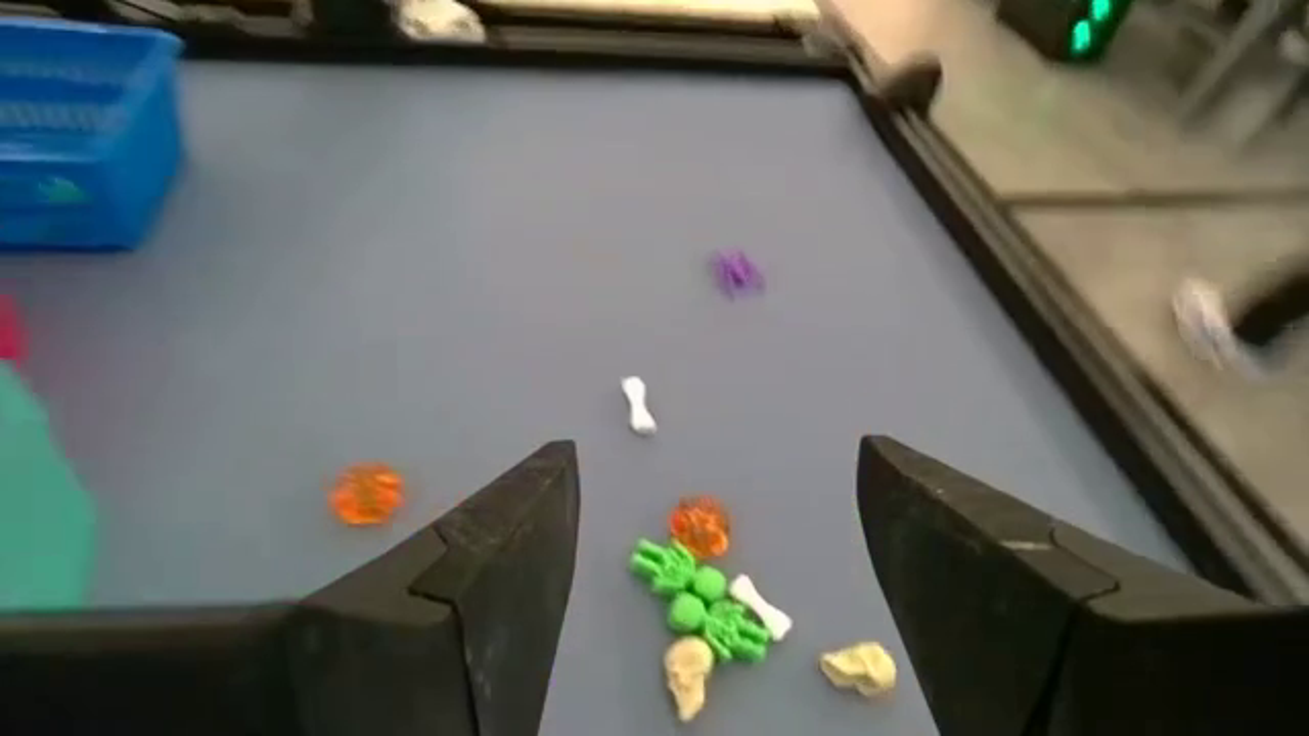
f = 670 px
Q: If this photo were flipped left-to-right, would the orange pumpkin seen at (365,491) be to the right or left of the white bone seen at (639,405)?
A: right
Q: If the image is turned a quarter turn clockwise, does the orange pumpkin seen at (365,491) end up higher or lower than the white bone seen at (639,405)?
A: higher
